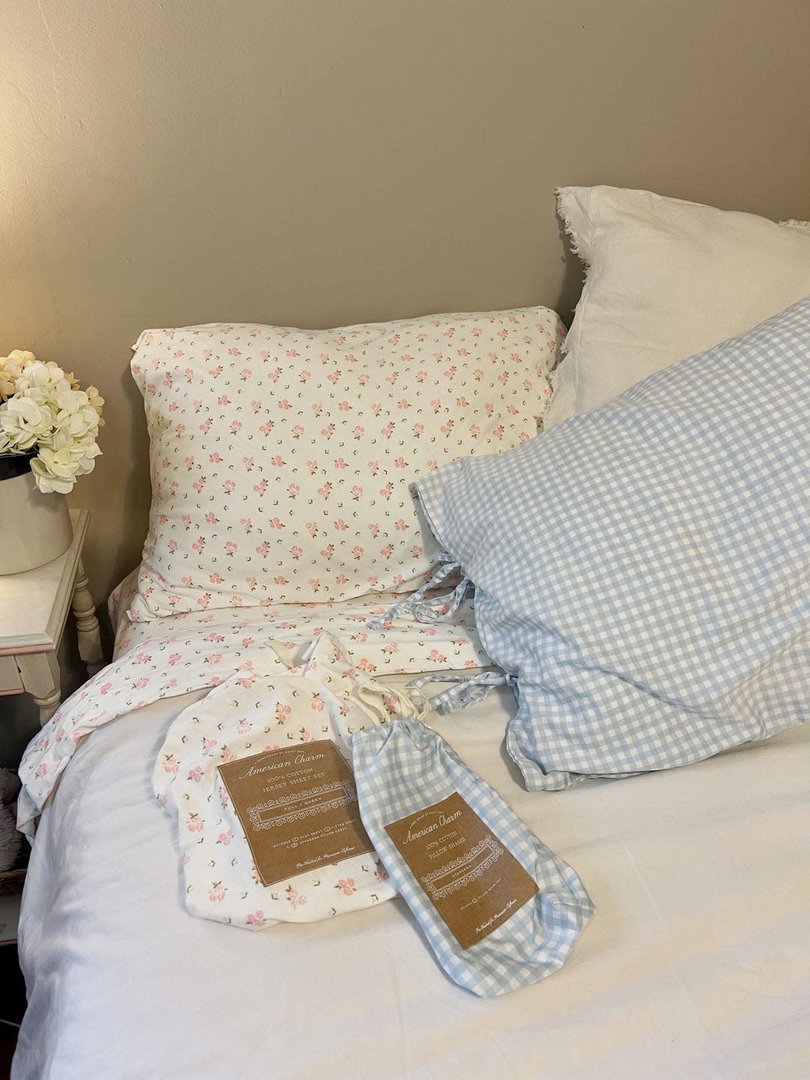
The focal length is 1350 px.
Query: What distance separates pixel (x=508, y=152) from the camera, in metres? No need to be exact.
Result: Approximately 2.0 m.
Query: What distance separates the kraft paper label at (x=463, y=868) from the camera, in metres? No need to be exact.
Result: Approximately 1.5 m.
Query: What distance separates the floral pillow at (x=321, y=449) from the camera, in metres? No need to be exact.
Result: Approximately 1.8 m.
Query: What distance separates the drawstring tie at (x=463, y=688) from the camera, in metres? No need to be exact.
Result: Approximately 1.7 m.
